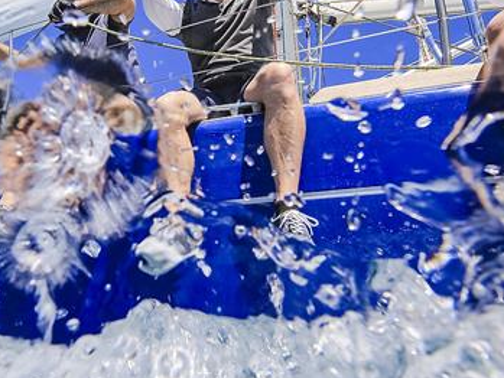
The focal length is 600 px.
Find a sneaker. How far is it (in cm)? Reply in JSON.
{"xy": [169, 235], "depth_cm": 207.4}
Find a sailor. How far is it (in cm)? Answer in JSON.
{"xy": [228, 54], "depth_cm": 249.4}
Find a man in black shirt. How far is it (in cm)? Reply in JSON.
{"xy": [97, 13], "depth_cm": 271.9}
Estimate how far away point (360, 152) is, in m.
1.954
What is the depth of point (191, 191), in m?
2.124
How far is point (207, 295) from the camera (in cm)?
202.2
